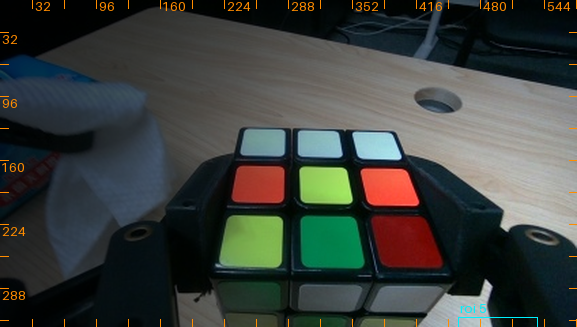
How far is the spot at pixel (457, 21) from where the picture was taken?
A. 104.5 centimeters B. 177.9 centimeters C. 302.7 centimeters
B

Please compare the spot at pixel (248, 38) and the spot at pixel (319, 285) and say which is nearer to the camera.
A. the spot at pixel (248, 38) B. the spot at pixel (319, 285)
B

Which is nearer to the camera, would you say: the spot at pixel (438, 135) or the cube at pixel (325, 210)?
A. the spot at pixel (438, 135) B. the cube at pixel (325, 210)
B

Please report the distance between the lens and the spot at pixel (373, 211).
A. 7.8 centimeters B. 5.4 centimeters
A

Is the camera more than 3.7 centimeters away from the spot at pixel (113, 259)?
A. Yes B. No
A

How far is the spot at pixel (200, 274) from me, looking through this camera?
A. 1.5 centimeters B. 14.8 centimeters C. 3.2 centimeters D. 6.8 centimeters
D

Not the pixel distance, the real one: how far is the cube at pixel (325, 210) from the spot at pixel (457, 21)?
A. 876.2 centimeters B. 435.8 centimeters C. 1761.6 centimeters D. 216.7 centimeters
D

